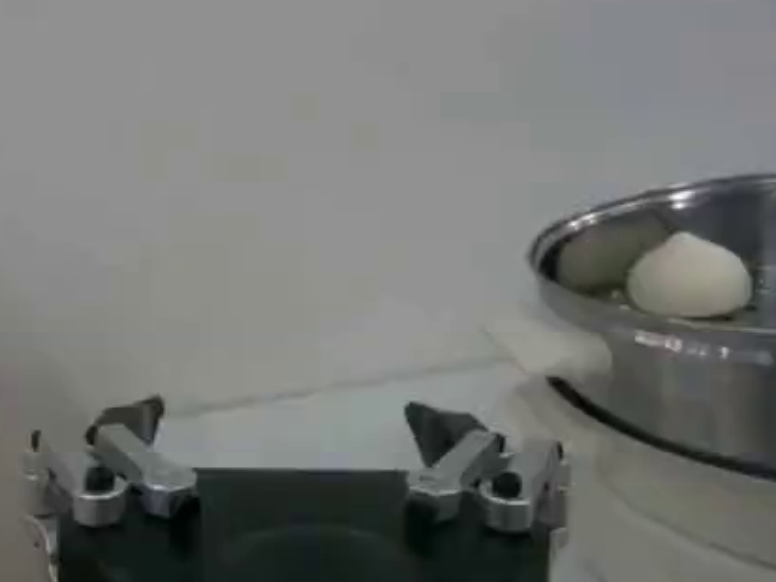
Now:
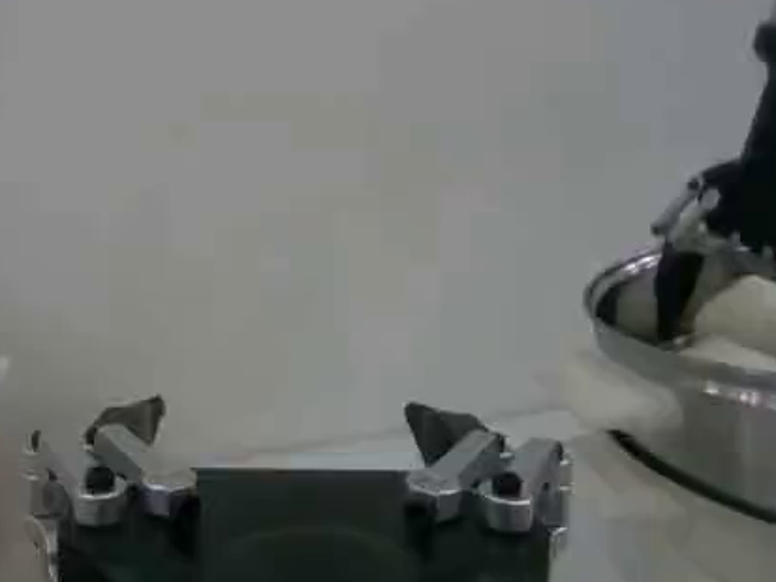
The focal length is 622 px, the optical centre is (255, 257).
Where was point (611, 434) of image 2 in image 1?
[550, 381]
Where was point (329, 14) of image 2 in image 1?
out of view
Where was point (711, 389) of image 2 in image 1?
[639, 337]
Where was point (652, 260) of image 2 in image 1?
[594, 217]
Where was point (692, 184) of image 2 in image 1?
moved
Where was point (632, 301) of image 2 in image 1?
[574, 255]
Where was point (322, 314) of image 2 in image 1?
[279, 271]
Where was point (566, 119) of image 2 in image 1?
[519, 78]
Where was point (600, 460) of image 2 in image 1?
[541, 407]
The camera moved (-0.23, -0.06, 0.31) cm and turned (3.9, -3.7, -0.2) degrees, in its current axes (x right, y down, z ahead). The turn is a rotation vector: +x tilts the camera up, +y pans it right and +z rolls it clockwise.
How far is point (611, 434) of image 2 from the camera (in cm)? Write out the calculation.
In image 1: (550, 381)
Lens distortion: small
Without the rotation = (550, 381) rotated by (-3.9, 3.7, 0.2) degrees = (606, 432)
Shift in x = 606 − 611 = -5 px, too small to triangulate
Estimated depth ≈ 37.6 cm
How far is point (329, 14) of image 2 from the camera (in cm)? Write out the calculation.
In image 1: out of view, so can't triangulate
Estimated depth ≈ 64.7 cm
